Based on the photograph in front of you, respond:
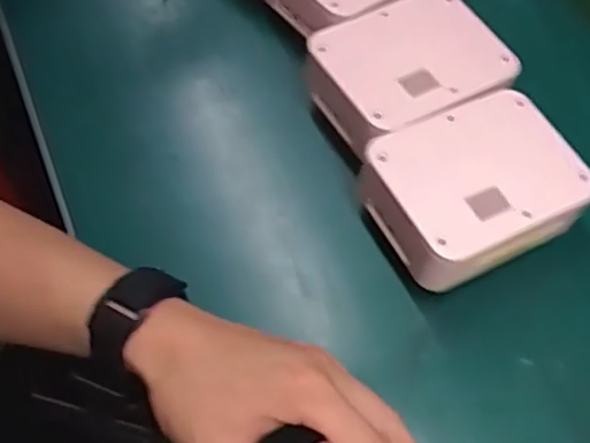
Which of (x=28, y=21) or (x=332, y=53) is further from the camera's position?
(x=28, y=21)

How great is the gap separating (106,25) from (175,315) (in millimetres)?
380

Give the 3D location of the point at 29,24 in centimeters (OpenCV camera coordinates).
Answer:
(-24.2, -17.9, 62.8)

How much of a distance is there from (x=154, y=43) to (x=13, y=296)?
337 mm

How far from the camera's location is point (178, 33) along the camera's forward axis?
0.628 meters

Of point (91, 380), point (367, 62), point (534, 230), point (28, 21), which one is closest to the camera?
point (91, 380)

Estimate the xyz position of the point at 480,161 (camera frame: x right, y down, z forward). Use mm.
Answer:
(119, -38, 436)

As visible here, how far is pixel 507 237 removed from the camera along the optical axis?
1.341 ft

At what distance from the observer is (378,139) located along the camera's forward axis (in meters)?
0.435

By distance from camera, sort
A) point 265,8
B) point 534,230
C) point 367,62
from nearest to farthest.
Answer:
1. point 534,230
2. point 367,62
3. point 265,8

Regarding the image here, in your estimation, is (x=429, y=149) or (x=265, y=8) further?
(x=265, y=8)

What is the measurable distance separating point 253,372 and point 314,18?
0.897 ft

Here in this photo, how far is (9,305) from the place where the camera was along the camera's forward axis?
0.365 meters

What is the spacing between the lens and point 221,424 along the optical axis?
312mm

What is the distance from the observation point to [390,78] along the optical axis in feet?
1.518

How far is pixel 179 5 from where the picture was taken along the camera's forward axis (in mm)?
621

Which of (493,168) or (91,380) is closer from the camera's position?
(91,380)

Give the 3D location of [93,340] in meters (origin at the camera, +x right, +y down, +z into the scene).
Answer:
(-0.100, 0.059, 0.340)

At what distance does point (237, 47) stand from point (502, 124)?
0.832 feet

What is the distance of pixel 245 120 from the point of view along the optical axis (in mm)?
582

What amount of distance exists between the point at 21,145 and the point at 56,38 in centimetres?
18.1

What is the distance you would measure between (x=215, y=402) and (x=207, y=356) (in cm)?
2.5

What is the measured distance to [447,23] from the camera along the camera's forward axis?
493mm
